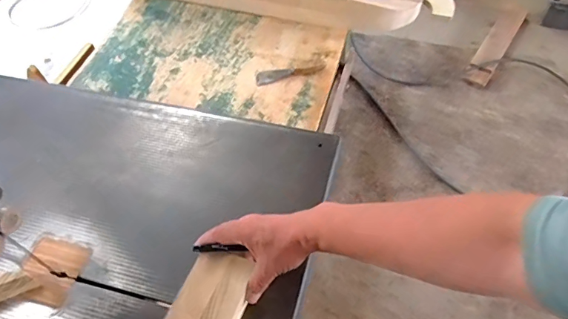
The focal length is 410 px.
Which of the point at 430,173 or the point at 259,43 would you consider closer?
the point at 259,43

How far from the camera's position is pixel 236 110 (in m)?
0.894

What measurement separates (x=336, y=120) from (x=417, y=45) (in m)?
0.711

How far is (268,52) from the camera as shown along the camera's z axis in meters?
1.015

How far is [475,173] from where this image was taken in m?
1.744

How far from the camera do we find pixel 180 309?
49.5 centimetres

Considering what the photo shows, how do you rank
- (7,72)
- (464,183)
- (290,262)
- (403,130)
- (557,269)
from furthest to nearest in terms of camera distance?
(7,72), (403,130), (464,183), (290,262), (557,269)

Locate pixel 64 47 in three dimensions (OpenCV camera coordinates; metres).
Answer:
(-1.225, -0.626, 2.299)

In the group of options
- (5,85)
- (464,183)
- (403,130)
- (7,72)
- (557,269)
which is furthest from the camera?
(7,72)

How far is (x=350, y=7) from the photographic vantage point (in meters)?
1.000

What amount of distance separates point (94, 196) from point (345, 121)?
1.378m

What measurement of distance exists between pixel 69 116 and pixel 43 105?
0.206ft

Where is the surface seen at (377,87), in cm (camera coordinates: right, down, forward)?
(45.6, -35.0, 202.1)

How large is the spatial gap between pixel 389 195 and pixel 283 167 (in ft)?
3.418

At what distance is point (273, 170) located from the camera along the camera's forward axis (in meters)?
0.674

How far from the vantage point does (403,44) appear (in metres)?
2.205

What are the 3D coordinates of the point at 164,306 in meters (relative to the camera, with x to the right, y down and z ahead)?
(-0.155, 0.191, 0.536)

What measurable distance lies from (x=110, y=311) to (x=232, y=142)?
0.306 metres

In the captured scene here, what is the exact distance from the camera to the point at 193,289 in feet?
1.666

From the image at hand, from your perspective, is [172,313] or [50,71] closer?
[172,313]

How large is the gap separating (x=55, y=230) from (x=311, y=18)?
76.2cm

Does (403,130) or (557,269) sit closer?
(557,269)

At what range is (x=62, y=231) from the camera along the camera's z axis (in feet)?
1.999
